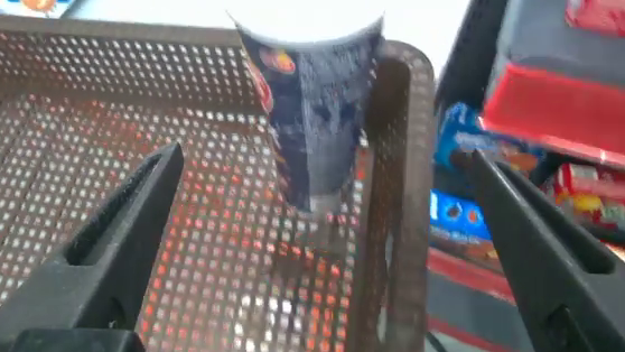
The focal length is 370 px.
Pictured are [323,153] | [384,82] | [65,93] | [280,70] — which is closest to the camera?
[280,70]

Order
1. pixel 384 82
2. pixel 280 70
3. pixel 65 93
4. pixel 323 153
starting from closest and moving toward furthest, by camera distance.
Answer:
pixel 280 70, pixel 323 153, pixel 384 82, pixel 65 93

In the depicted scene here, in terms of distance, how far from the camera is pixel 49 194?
330 mm

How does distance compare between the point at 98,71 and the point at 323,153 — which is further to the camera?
the point at 98,71

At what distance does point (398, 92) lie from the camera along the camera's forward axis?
295 millimetres

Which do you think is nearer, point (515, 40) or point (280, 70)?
point (280, 70)

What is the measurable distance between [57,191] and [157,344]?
0.175m

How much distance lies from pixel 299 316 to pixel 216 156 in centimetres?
16.1

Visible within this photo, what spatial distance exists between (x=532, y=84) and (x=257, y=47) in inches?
6.39

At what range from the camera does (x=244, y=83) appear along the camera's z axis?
32.8 centimetres

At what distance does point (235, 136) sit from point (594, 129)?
27.0 centimetres

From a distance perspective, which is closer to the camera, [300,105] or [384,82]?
[300,105]

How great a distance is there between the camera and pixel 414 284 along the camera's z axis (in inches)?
8.42

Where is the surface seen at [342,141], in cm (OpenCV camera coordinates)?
(1.5, -1.8, 19.6)

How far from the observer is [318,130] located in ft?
0.585

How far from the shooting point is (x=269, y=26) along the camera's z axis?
128mm

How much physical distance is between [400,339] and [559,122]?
154mm

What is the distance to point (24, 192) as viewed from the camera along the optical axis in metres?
0.331

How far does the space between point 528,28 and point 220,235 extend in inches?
10.45

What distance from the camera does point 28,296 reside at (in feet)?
0.224

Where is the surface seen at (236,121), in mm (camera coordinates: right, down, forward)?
(-74, -53, 354)

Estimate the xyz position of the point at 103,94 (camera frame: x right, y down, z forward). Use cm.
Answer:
(-21.4, -8.3, 36.4)

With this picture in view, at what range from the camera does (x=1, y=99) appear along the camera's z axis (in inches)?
14.64
